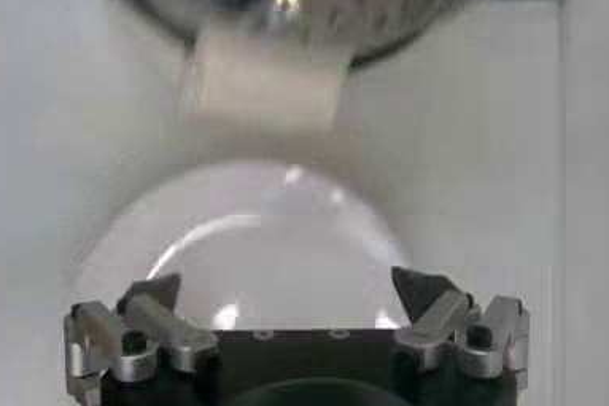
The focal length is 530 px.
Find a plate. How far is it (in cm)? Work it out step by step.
Pixel: (280, 247)
Endpoints: (100, 245), (398, 245)
Span in pixels = 398 - 100 = 298 px
Actual span ≈ 26.1 cm
Depth = focal length * actual span / span in pixels = 530 * 26.1 / 298 = 46.4 cm
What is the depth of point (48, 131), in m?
0.454
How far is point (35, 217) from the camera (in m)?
0.445
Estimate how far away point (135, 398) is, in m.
0.136
